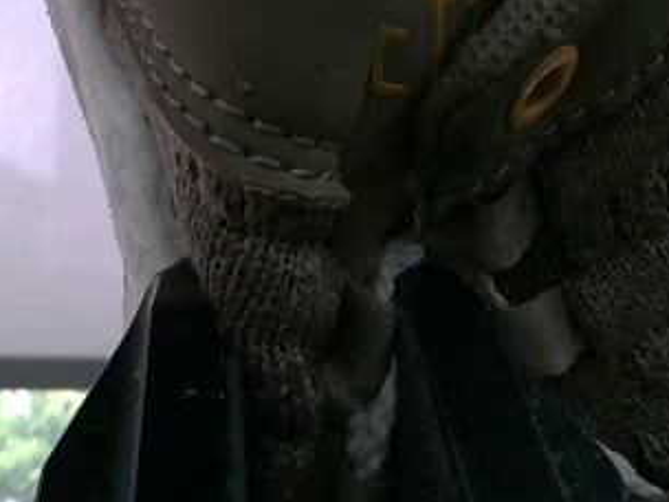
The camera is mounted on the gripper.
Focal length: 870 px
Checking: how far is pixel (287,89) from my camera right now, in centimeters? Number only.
6.7
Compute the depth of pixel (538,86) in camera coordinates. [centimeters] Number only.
7.3
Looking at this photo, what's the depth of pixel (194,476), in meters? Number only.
0.064
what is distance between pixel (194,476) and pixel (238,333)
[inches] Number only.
0.6
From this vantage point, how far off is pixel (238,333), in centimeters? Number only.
7.6
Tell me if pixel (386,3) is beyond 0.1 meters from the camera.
no
